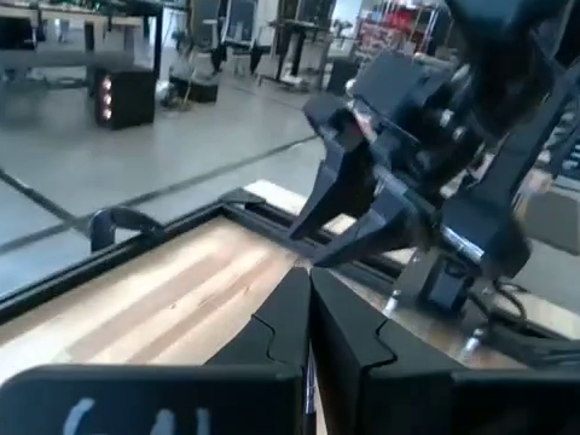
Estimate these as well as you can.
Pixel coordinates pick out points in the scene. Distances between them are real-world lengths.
- How far apart, point to point, are the point at (570, 235) and the point at (387, 296)?
- It comes to 9.6 feet.
- Say how much deeper the point at (144, 58) sits than the point at (98, 270).
- Looks like 11.1 feet.
- The point at (387, 296) — depth?
- 1.8 feet from the camera.
- Could you estimate how far the point at (175, 44) is from the camera?
- About 13.6 feet.
- I want to know how far the point at (267, 152) is from the camera.
- 11.1 feet, roughly.
- Compared with the point at (285, 102), is the point at (570, 235) farther from the camera? Return a boolean.
- False
